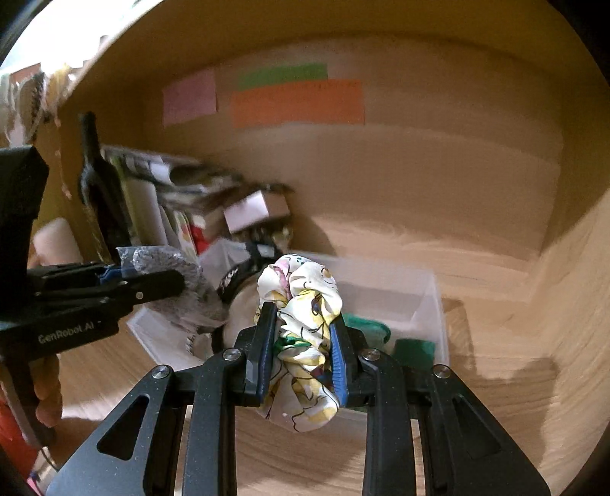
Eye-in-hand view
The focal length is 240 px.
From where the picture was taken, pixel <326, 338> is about 0.10 m away.
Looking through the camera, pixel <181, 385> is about 0.06 m away.
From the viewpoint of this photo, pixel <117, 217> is 0.26 m away.
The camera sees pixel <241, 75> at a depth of 0.28 m.
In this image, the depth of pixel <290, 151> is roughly 0.33 m.
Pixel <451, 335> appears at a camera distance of 0.23 m.
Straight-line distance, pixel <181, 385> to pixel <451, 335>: 0.28 m.
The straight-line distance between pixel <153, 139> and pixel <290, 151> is 0.33 m.
